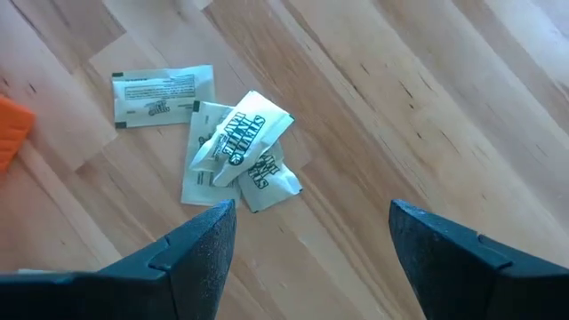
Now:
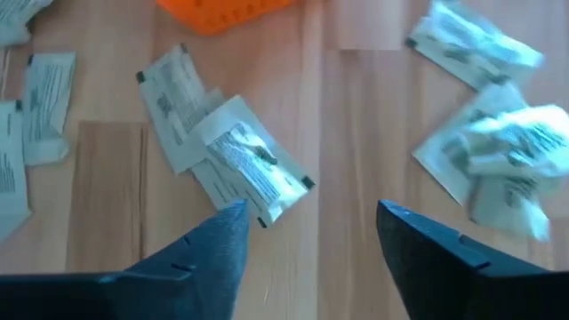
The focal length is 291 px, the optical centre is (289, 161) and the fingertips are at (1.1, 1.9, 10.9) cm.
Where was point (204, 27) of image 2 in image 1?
out of view
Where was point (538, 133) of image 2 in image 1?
[240, 128]
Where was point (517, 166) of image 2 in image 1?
[242, 162]
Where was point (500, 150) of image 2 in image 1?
[224, 161]
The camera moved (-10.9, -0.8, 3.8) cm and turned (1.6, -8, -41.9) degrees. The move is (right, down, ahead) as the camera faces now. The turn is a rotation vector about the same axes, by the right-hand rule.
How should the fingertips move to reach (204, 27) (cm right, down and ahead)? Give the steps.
Match in image 1: out of view, so can't triangulate
Estimated depth ≈ 14.9 cm
Right of the camera = (x - centre x) · depth / focal length = (204 - 289) · 14.9 / 291 = -4.4 cm
Down from the camera = (y - centre y) · depth / focal length = (27 - 161) · 14.9 / 291 = -6.9 cm
From the fingertips = (right, down, depth) - fingertips = (-4.4, -6.9, 14.9) - (1.1, 1.9, 10.9) = (-5.5, -8.8, 4.0) cm
Between the fingers? no
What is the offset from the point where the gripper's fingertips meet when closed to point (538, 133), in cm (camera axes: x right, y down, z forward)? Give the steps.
Match in image 1: (240, 128)
Lens distortion: small
With the camera's turn undone = (240, 128) rotated by (-1.6, 8, 41.9) degrees = (309, 126)
Disparity in x = 309 - 538 = -229 px
Pixels from centre = 309 - 289 = 20 px
Depth = (focal length · move right - pixels from centre · move ahead) / disparity = (291 · (-10.9) - 20 · 3.8) / (-229) = (-3171.9 - 76) / (-229) = -3247.9 / (-229) = 14.2 cm
Right of the camera ≈ 12.4 cm
Down from the camera ≈ -1.4 cm
From the fingertips = (right, down, depth) - fingertips = (12.4, -1.4, 14.2) - (1.1, 1.9, 10.9) = (11.3, -3.3, 3.3) cm
Between the fingers? no
